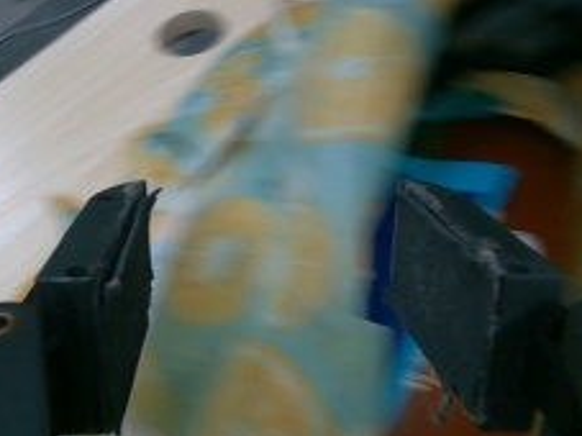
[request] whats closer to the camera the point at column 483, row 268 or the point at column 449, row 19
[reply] point at column 483, row 268
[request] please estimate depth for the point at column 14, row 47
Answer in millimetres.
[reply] 1403
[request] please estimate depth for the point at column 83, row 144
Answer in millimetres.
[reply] 339
